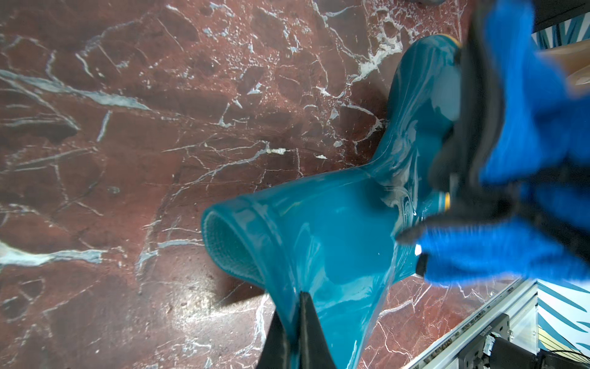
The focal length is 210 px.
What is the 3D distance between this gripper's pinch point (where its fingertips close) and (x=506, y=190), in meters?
0.116

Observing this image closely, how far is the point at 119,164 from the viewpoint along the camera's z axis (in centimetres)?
14.9

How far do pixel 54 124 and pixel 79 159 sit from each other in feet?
0.076

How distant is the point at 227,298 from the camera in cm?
18.6

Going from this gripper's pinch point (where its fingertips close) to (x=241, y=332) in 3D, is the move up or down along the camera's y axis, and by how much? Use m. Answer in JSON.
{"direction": "down", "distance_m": 0.080}

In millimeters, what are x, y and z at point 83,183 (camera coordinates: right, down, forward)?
(-143, 0, 140)

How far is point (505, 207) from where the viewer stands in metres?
0.104

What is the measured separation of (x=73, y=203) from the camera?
0.138 metres

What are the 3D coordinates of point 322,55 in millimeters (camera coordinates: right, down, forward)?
(31, -133, 228)

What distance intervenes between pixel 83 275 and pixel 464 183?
0.243 metres

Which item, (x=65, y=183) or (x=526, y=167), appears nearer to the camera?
(x=526, y=167)

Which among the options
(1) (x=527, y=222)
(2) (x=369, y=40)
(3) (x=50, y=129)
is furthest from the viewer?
(2) (x=369, y=40)

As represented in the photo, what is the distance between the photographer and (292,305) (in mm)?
79

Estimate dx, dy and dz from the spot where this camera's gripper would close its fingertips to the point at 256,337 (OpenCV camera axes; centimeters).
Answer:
(-3.6, 8.9, 10.5)

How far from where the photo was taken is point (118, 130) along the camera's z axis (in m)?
0.148

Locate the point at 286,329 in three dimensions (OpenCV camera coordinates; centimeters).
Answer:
(-0.3, 4.7, 7.1)

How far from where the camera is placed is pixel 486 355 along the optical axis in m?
0.402

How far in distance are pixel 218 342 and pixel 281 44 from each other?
0.879 feet

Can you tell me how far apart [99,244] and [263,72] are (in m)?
0.184

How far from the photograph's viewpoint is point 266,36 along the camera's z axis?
198mm

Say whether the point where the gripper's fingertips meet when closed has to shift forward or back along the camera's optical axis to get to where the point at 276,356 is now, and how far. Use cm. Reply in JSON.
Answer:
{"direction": "back", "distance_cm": 3.4}

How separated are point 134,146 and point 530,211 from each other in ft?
0.819

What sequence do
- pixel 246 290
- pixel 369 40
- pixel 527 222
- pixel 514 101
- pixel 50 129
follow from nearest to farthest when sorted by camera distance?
pixel 514 101 < pixel 527 222 < pixel 50 129 < pixel 246 290 < pixel 369 40

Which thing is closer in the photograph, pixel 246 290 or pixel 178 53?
pixel 178 53

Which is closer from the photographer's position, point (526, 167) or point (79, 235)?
point (526, 167)

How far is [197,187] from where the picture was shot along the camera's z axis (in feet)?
0.568

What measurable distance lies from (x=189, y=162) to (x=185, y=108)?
4.1 centimetres
